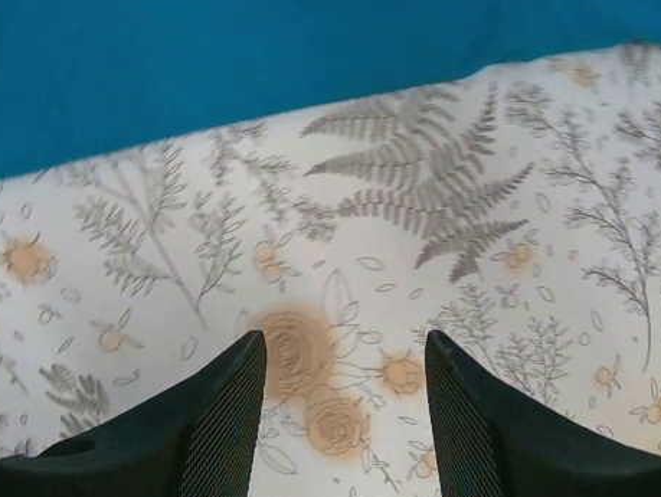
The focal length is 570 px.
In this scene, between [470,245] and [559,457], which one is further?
[470,245]

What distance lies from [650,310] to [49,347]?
28.9 centimetres

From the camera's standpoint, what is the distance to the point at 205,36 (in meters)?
0.248

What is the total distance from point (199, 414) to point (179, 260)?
0.552 feet

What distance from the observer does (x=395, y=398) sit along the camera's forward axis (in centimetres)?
26.5

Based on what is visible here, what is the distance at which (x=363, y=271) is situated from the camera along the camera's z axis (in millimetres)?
263

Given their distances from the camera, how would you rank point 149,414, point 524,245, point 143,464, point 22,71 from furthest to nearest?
point 524,245 > point 22,71 > point 149,414 > point 143,464

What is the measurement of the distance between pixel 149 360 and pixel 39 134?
0.105m

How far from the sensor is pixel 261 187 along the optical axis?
0.841 feet

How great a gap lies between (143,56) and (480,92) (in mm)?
154

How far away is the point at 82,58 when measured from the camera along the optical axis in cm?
24.1

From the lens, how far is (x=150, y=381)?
0.249 metres

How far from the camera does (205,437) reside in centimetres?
8.8

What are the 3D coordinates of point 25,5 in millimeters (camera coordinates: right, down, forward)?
(-125, -100, 239)

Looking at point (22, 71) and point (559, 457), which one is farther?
point (22, 71)

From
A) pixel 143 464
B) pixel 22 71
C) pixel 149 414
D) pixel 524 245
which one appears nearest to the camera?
pixel 143 464

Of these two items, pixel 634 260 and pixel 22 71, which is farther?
pixel 634 260

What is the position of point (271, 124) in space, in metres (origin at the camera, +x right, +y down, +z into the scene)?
(-0.026, -0.055, 0.257)

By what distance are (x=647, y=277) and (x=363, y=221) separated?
15.2 centimetres

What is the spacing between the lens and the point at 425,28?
0.849 feet

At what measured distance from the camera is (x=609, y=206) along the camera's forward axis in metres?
0.282

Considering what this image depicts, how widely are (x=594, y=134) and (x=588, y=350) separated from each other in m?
0.109

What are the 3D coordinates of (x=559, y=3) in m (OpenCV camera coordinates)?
(0.108, -0.115, 0.266)
